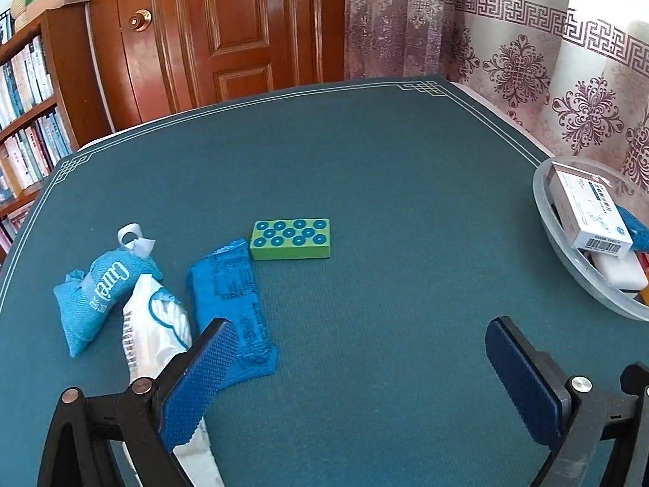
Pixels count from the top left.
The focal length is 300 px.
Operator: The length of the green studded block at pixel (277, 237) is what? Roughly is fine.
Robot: Along its longest axis, the green studded block at pixel (277, 237) measures 6 cm.
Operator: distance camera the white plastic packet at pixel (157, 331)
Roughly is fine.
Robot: The camera is separated from the white plastic packet at pixel (157, 331) by 13 cm.
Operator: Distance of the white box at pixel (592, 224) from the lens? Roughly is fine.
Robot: The estimated depth of the white box at pixel (592, 224) from the camera is 19 cm.
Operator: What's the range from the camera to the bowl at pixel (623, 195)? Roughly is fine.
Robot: The camera depth at the bowl at pixel (623, 195) is 29 cm.
